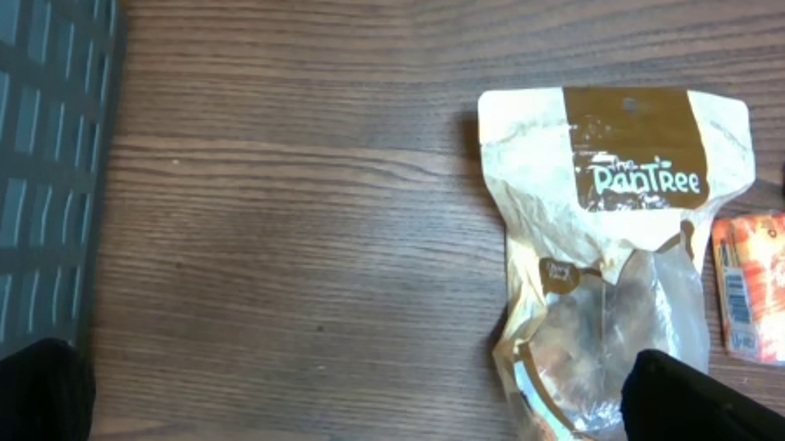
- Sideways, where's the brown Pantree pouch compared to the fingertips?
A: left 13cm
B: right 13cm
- B: right 13cm
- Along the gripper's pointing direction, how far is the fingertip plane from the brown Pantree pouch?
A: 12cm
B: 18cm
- B: 18cm
